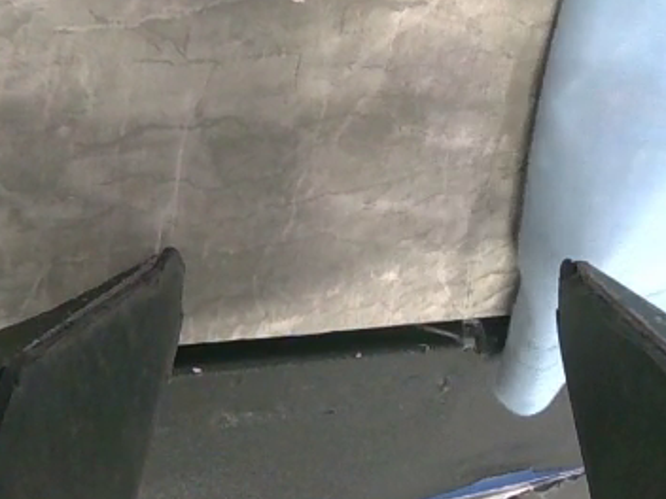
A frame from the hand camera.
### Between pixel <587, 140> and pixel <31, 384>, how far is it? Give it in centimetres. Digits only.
12.5

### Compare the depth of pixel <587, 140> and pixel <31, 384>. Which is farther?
pixel <587, 140>

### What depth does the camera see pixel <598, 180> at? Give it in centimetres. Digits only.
17.2

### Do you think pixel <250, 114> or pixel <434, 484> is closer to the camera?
pixel <250, 114>

